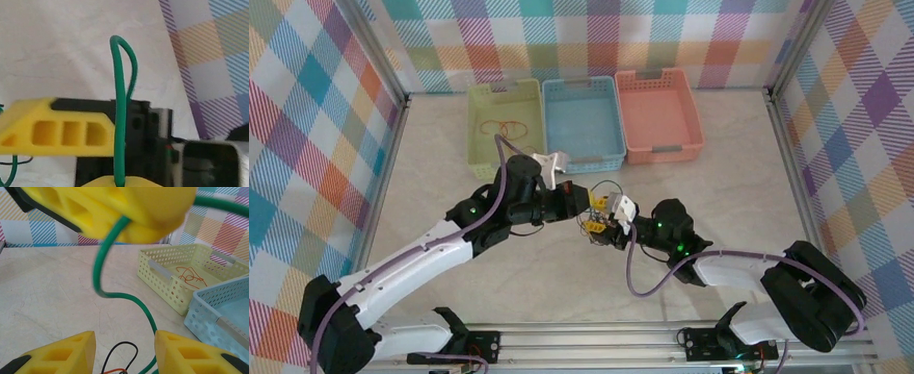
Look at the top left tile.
(1) Which object, the spot at pixel <60, 57> or the spot at pixel <119, 29>, has more distance to the camera?
Solution: The spot at pixel <119, 29>.
(2) Measure the spot at pixel <193, 107> to the spot at pixel <60, 57>, straight line. (Unit: cm)
Solution: 43.5cm.
(3) Tell me how far into the scene the spot at pixel <0, 7> sits, measured from the camera. (Unit: cm)
Solution: 34.2cm.
(4) Can you tell if the spot at pixel <194, 48> is more than 100cm away from the camera? Yes or no?
Solution: No.
(5) How far is the spot at pixel <77, 44> from where the picture was taken (cm)?
Solution: 43.0cm.
